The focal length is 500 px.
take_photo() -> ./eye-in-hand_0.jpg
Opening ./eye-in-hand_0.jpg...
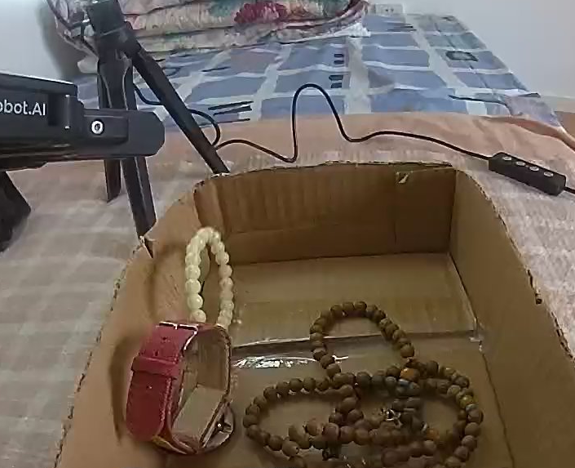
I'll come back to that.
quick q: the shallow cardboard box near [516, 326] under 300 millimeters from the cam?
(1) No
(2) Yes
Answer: (2)
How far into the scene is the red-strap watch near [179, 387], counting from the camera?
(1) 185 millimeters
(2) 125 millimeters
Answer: (1)
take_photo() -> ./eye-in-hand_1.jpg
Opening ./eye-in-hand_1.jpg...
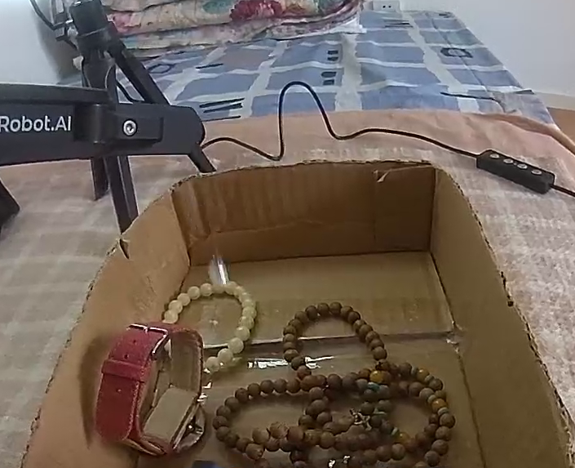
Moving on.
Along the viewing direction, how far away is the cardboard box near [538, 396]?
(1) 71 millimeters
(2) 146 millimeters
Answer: (2)
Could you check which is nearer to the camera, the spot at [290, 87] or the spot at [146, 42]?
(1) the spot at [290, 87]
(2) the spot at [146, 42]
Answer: (1)
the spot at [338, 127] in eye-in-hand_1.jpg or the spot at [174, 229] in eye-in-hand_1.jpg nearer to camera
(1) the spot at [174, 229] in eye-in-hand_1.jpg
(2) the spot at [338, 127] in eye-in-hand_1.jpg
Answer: (1)
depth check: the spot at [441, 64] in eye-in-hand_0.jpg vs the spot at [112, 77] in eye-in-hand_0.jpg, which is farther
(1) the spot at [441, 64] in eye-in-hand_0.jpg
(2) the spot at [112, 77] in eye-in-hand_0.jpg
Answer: (1)
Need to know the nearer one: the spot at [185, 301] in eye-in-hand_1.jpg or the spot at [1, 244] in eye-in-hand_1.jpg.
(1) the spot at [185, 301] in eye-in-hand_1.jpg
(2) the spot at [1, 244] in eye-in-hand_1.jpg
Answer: (1)
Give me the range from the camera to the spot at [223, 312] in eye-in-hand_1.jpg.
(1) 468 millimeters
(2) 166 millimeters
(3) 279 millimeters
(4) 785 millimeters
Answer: (3)
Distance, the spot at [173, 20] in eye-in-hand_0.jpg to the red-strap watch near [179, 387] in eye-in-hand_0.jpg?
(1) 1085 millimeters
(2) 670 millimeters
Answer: (1)
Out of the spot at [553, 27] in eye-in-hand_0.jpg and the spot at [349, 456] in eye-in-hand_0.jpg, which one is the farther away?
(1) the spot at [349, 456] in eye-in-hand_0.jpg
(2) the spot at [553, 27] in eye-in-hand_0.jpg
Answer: (2)
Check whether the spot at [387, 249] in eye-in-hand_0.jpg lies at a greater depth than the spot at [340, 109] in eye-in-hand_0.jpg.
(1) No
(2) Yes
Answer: (1)
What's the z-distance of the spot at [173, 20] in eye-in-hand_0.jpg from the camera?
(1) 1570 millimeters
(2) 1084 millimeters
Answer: (2)
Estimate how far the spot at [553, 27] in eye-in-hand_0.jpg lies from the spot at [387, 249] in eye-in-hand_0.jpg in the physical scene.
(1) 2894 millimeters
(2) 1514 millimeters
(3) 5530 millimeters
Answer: (2)
